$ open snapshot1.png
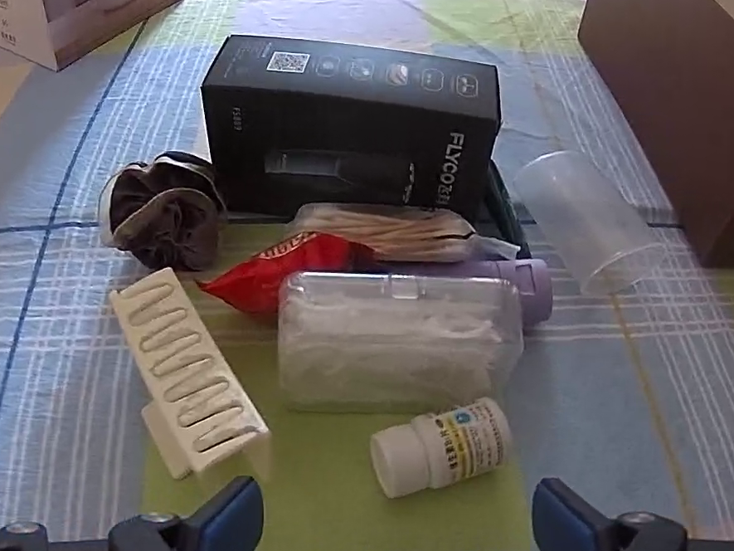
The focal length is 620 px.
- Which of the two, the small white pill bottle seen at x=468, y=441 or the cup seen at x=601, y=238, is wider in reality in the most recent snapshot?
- The cup
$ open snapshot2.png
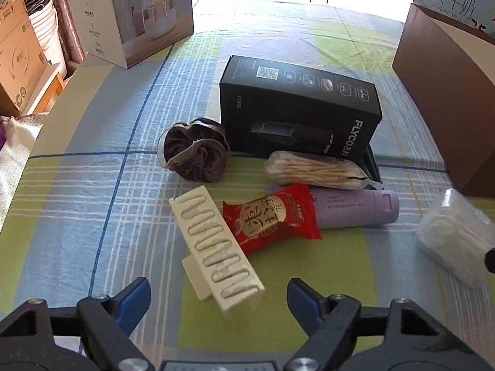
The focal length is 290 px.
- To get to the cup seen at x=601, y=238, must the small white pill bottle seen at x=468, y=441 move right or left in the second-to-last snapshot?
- Right
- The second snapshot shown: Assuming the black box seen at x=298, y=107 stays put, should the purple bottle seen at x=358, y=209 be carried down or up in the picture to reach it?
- Up
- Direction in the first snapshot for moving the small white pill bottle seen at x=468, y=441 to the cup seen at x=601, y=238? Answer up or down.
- Up
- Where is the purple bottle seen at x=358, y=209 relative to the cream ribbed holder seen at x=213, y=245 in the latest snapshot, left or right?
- Right
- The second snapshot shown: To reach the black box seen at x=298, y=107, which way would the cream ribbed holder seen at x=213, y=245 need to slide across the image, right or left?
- Right
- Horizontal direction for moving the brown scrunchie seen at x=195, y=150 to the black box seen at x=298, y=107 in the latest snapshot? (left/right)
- Right
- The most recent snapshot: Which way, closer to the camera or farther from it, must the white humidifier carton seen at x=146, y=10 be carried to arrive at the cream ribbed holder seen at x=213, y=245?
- Closer
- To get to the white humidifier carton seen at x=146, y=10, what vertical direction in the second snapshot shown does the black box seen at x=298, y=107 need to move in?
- Up
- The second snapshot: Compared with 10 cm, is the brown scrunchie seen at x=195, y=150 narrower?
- Yep
